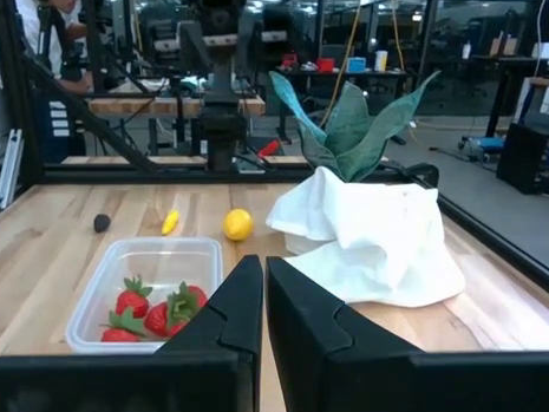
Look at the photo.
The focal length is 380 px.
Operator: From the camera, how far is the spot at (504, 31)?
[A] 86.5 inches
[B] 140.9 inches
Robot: [B]
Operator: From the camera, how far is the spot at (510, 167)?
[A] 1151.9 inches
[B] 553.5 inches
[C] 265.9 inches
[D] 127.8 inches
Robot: [D]
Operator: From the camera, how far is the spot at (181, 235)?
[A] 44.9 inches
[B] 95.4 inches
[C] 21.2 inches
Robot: [C]
